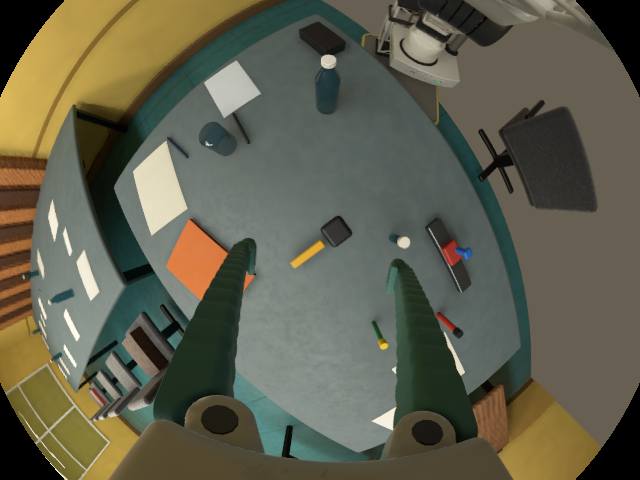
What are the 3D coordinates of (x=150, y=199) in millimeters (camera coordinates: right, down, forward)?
(-653, -156, 620)

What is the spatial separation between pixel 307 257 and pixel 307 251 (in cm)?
1.8

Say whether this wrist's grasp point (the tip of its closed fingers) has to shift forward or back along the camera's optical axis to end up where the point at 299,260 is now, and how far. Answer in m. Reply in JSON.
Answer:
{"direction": "forward", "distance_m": 0.312}

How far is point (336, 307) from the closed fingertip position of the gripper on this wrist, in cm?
41.4

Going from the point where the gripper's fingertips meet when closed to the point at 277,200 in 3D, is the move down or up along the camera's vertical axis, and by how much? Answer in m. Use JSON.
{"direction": "up", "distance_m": 0.155}

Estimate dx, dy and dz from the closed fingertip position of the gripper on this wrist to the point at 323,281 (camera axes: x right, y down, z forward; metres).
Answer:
(0.007, 0.095, 0.355)

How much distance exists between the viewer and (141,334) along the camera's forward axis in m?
0.958

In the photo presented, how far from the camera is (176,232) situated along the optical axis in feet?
2.097

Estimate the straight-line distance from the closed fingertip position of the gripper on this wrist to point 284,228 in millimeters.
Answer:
358

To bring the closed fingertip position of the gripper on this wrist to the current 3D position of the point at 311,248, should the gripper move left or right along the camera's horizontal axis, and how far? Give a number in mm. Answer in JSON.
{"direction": "left", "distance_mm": 28}

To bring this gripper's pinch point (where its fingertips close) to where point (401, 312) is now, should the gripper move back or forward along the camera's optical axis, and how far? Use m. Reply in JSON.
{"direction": "back", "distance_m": 0.149}

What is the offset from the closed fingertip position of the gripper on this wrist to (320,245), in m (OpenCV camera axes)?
(-0.002, -0.019, 0.306)

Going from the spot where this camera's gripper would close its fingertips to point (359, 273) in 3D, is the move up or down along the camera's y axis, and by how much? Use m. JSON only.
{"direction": "down", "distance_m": 0.070}

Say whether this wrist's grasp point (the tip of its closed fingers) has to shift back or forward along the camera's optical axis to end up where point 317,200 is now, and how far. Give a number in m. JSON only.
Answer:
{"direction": "forward", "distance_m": 0.321}

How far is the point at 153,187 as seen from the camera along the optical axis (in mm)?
614

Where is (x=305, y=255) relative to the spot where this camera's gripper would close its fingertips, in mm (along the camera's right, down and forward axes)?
(-46, 10, 310)

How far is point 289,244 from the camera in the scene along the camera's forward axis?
64.1 cm

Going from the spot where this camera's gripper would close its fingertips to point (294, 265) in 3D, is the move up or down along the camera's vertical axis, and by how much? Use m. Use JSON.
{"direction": "down", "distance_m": 0.040}

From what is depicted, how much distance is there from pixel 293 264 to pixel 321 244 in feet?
0.334

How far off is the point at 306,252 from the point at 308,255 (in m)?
0.011
